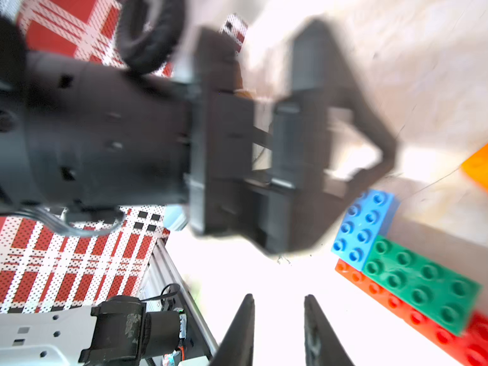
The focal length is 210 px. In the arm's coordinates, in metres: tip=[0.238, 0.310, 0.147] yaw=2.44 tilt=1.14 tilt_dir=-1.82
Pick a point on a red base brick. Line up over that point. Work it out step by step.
Red base brick: at (483, 342)
Going straight down, the gripper lands at: (387, 311)
Offset right in the image ≈ 0.059 m
Offset up in the image ≈ -0.016 m
Image right, in the arm's axes = (cos(yaw), sin(yaw)) = (cos(2.44), sin(2.44)) = (-0.764, 0.645)
Image up, in the arm's axes = (-sin(yaw), cos(yaw)) = (-0.645, -0.764)
Move = offset right · image right + offset up · image up = 0.059 · (-0.764, 0.645) + (-0.016) · (-0.645, -0.764) = (-0.035, 0.050) m
New position = tip + move = (0.238, 0.310) + (-0.035, 0.050) = (0.203, 0.360) m
Length of the move = √((-0.035)² + 0.050²) = 0.061 m
Lined up before the move (within 0.02 m)? 0.061 ≥ 0.02, so no
